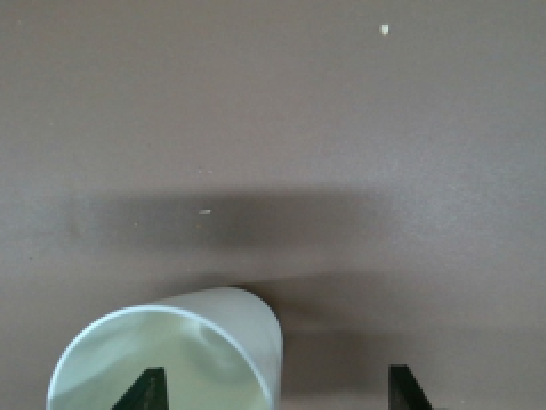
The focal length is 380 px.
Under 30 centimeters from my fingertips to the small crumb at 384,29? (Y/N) Y
